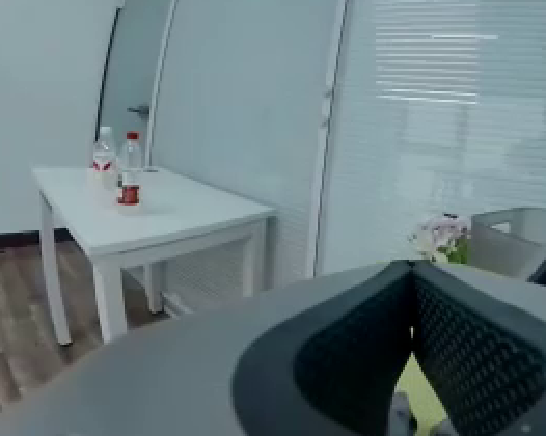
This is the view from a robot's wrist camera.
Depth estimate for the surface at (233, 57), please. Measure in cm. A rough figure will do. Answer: 122
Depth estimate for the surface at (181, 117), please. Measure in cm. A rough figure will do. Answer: 150
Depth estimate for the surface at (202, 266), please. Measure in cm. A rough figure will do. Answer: 152
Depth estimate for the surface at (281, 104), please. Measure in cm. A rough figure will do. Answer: 108
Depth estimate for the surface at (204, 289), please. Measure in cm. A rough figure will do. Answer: 154
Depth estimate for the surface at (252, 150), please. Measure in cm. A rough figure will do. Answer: 121
